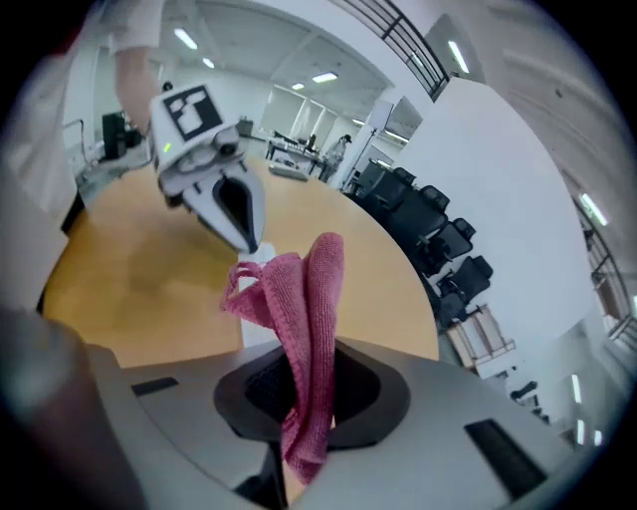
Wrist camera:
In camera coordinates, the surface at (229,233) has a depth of 16.2 cm.
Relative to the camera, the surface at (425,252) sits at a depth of 183.8 cm.
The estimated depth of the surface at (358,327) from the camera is 26.9 cm.
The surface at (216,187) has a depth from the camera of 14.4 cm.
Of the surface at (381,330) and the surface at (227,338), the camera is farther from the surface at (381,330).
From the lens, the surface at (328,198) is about 62.3 cm away.
